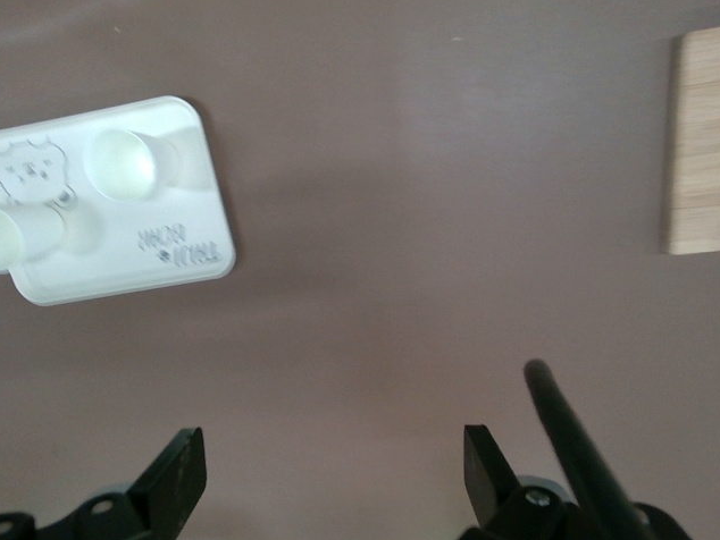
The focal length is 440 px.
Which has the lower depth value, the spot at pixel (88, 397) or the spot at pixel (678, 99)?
The spot at pixel (678, 99)
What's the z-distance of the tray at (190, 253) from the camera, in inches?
Around 22.3 in
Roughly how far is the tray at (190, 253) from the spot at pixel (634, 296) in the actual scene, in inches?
Around 22.2 in
